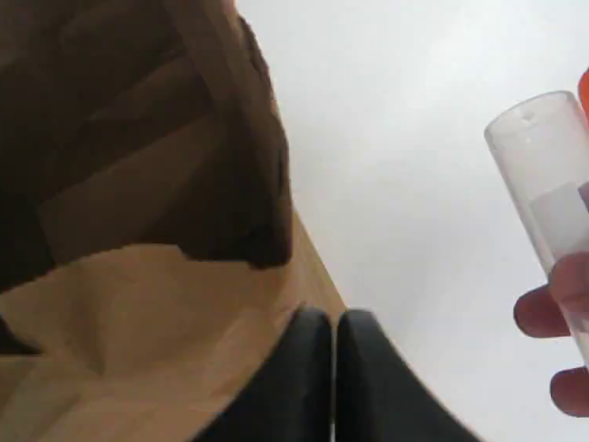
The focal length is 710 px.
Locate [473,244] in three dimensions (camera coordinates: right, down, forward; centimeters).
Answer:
(10.6, 1.4, 41.8)

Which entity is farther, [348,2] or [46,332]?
[348,2]

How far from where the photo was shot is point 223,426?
3.17 inches

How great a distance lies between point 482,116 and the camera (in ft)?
1.432

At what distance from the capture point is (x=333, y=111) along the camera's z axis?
45.4 centimetres

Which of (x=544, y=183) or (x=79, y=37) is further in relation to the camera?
(x=79, y=37)

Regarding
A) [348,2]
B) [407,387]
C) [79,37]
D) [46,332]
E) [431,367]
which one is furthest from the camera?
[348,2]

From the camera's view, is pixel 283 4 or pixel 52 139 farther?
pixel 283 4

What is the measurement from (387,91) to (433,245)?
4.16 inches

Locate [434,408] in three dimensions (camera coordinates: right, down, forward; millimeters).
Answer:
(17, 22, 84)

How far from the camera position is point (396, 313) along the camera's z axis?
0.416 meters

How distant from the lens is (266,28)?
47.7 cm

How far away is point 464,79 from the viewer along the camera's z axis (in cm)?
44.4

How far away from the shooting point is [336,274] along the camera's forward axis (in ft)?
1.404

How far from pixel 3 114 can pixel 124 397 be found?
0.716ft

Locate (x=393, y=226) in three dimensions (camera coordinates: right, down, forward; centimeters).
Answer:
(6.0, 0.3, 42.9)

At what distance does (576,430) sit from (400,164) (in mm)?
180

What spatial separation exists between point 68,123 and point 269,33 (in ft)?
0.513

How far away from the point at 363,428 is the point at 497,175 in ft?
1.204

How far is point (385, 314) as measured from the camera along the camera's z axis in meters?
0.417

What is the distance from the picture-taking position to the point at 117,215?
42.0 cm

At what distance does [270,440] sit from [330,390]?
0.096 feet

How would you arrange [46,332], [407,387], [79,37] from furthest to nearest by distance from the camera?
[79,37] → [46,332] → [407,387]
